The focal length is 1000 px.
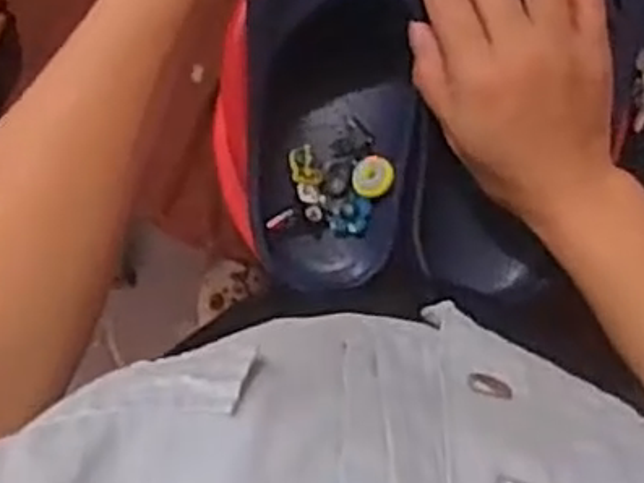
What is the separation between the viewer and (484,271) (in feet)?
1.845

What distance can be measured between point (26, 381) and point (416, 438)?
181mm

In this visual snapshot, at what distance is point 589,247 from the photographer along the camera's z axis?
0.487 metres

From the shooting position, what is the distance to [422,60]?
50.0cm

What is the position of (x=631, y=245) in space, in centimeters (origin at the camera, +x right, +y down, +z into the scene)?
(14.8, 0.1, 48.0)

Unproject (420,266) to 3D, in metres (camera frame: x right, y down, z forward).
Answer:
(0.054, 0.012, 0.548)

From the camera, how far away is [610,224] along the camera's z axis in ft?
1.584

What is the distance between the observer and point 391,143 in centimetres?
56.0

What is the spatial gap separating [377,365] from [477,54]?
8.14 inches

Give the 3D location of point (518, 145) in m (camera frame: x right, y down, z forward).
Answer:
(0.098, -0.049, 0.492)

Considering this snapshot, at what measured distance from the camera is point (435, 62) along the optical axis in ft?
1.625

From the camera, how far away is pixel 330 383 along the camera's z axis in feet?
1.002

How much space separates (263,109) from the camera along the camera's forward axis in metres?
0.549

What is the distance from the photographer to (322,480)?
250 millimetres
